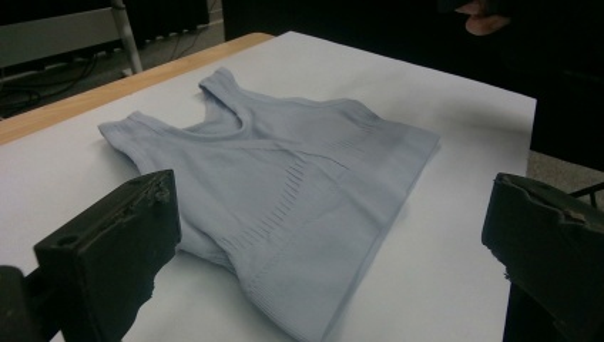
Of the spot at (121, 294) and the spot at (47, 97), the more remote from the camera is the spot at (47, 97).
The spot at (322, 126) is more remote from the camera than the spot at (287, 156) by 8.2 centimetres.
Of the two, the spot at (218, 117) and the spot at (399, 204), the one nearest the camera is the spot at (399, 204).
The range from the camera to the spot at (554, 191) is 7.5 centimetres.
